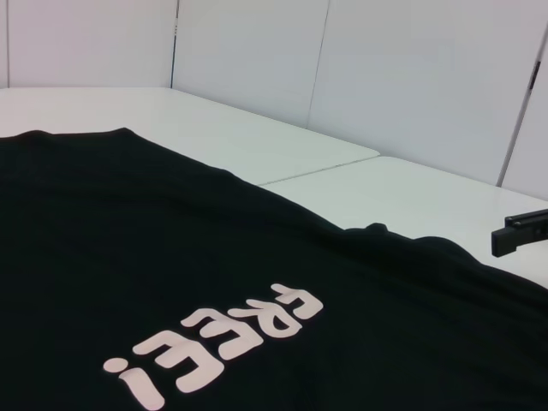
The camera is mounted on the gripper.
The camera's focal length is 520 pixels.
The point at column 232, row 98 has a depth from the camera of 44.4 in.
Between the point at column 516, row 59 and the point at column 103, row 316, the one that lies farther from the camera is the point at column 516, row 59.
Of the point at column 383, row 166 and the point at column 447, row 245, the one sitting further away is the point at column 383, row 166.
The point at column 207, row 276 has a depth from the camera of 16.2 in.
